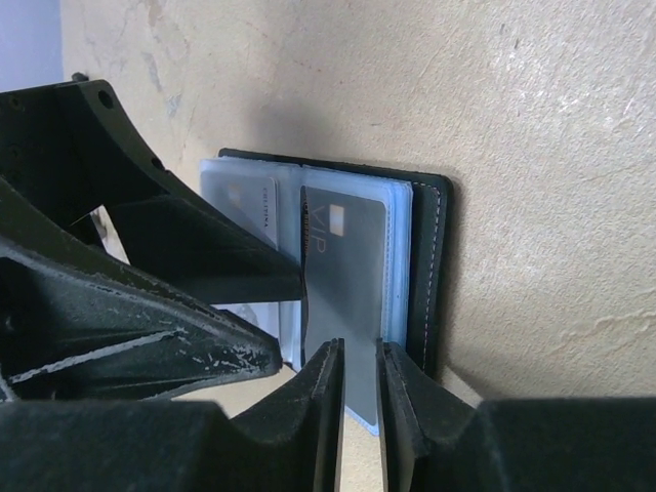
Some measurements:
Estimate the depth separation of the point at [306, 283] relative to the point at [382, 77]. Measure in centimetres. roughly 4.0 centimetres
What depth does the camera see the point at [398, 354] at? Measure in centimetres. roughly 12.2 centimetres
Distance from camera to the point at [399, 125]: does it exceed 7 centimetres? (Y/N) Y
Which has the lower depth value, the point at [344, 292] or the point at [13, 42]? the point at [344, 292]
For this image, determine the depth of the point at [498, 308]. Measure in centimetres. roughly 12.9 centimetres
